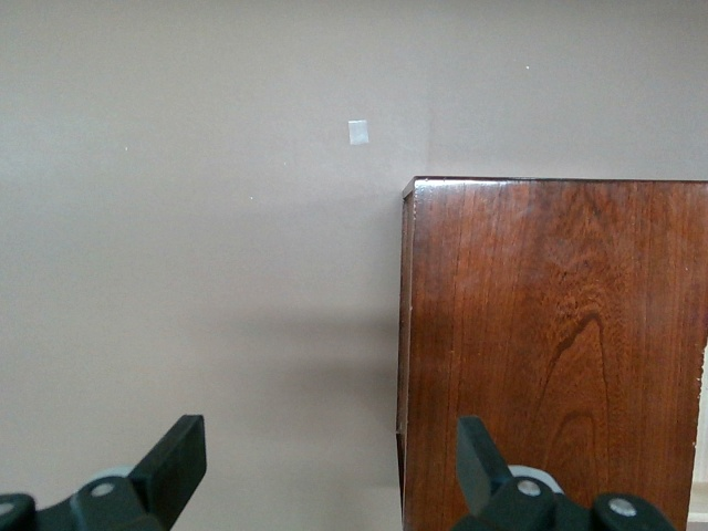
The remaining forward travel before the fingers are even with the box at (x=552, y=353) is 207 mm.
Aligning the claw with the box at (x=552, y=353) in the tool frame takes 180 mm right and 29 mm down.
